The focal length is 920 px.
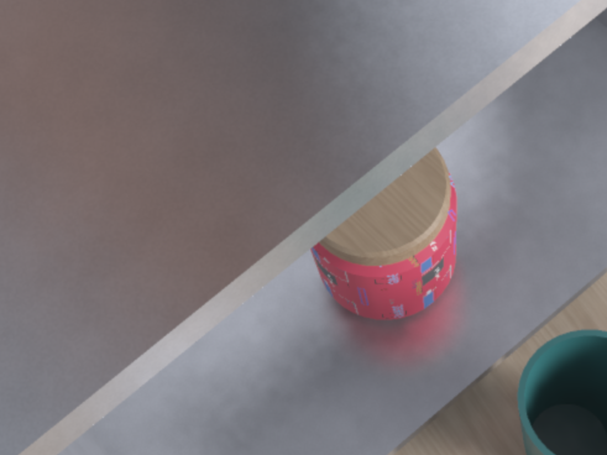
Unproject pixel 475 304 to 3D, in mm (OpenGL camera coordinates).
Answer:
(96, -43, -519)

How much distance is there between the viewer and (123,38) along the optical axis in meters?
0.239

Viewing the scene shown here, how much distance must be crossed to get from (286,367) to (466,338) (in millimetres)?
102

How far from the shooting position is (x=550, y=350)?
42.1cm

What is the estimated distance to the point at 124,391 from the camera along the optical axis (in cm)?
21.1

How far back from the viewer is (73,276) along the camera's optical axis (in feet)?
0.701

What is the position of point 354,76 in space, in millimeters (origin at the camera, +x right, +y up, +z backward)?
(12, 36, -224)

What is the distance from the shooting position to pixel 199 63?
0.232 m

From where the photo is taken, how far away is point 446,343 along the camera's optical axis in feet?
1.681

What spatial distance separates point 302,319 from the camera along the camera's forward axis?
1.738 feet

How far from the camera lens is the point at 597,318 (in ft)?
1.706

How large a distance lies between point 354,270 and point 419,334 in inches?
3.28

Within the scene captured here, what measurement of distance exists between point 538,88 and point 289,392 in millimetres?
238
